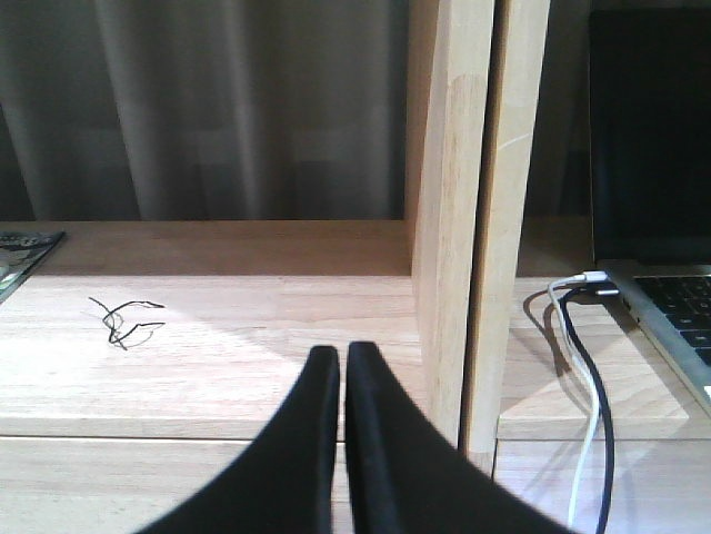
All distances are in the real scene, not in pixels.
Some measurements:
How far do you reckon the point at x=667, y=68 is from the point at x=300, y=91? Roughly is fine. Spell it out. thirty-six centimetres
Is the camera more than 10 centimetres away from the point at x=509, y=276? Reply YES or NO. YES
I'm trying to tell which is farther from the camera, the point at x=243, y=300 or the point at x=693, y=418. the point at x=243, y=300
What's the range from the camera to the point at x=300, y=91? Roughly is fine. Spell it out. sixty-two centimetres
